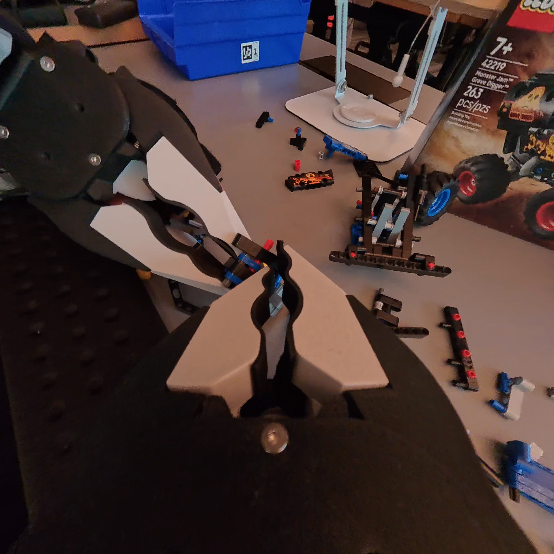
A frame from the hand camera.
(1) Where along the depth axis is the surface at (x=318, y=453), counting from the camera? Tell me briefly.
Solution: The camera is 47 mm from the surface at (x=318, y=453).
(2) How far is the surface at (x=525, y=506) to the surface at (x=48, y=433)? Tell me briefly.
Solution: Roughly 298 mm.
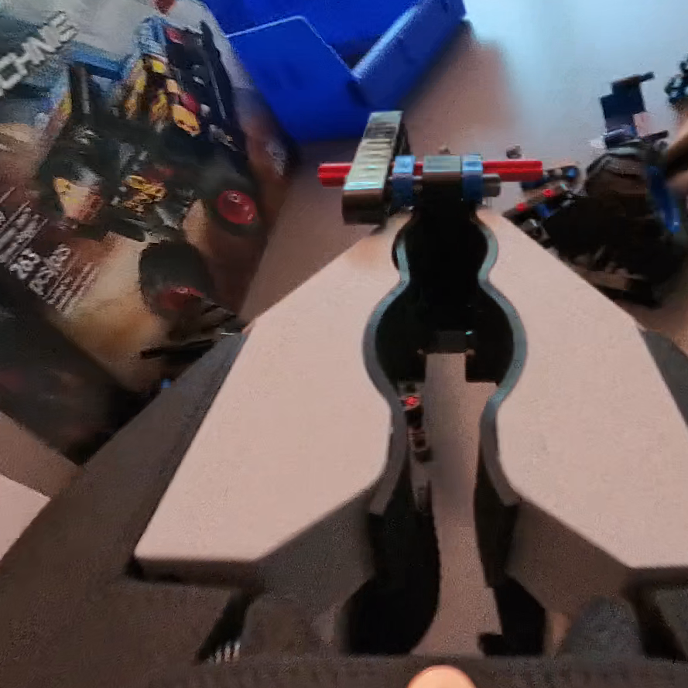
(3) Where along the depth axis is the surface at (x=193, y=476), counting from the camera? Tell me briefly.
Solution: The camera is 79 mm from the surface at (x=193, y=476).
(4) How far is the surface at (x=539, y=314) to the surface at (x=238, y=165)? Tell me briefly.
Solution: Roughly 360 mm.
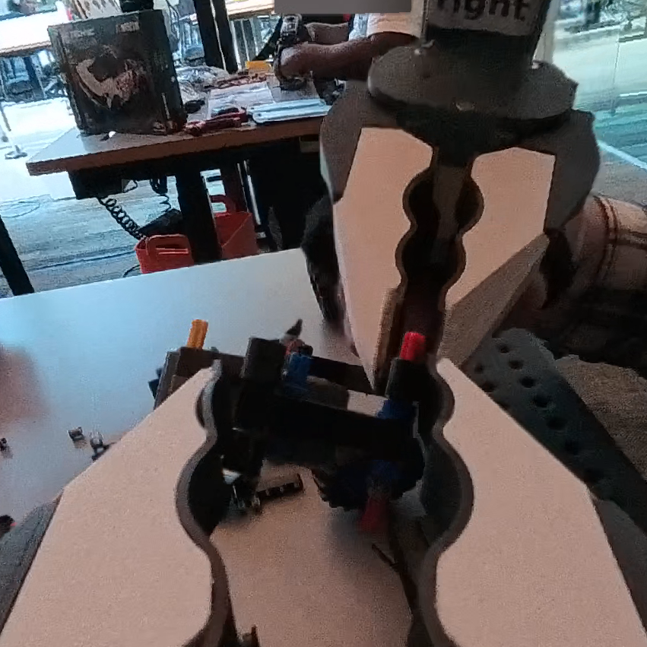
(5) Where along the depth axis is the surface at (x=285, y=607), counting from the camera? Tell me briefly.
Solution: The camera is 261 mm from the surface at (x=285, y=607).
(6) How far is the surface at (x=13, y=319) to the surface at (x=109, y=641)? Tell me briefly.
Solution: Roughly 611 mm.
